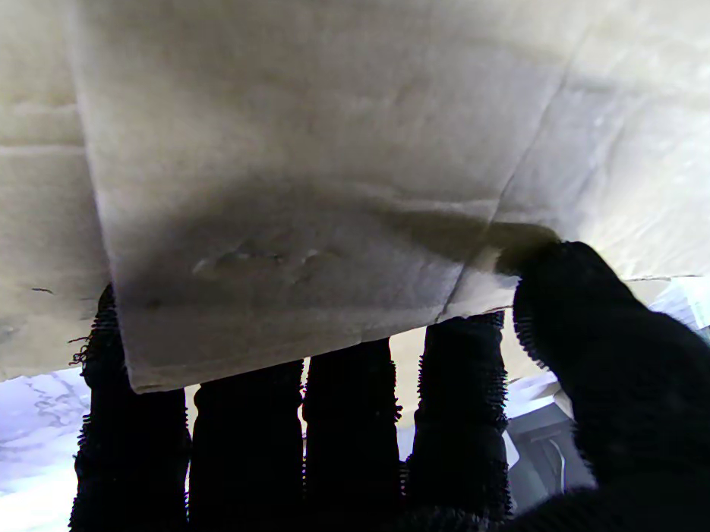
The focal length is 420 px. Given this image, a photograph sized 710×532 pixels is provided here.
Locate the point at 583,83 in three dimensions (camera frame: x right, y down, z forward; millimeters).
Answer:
(37, -30, 70)

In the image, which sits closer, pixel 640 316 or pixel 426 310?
pixel 640 316

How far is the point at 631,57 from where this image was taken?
0.232 feet

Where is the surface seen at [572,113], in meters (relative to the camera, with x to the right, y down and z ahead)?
(0.037, -0.026, 0.074)

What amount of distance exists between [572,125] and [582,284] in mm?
28

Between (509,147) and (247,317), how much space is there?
0.055 meters

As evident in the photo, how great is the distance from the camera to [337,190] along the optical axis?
0.216 ft

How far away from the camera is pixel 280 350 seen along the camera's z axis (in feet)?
0.277

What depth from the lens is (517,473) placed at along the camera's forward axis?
3.087 feet

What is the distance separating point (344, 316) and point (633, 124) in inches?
2.63

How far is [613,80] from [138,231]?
0.265 ft

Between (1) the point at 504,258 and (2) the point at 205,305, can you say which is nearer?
(2) the point at 205,305

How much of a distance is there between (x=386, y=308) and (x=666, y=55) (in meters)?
0.067

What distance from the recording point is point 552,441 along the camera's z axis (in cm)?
100.9

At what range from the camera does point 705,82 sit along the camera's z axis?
8.1cm

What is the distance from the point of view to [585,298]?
0.076 m

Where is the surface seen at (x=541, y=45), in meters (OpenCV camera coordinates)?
(0.027, -0.032, 0.063)

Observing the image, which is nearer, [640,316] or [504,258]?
[640,316]

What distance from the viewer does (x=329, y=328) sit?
0.086 m

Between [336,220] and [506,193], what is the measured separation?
3.4cm

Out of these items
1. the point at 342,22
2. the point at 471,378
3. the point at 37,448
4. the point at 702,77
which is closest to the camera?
the point at 342,22

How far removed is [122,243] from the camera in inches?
2.33

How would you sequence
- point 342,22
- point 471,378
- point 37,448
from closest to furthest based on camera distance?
point 342,22 < point 471,378 < point 37,448
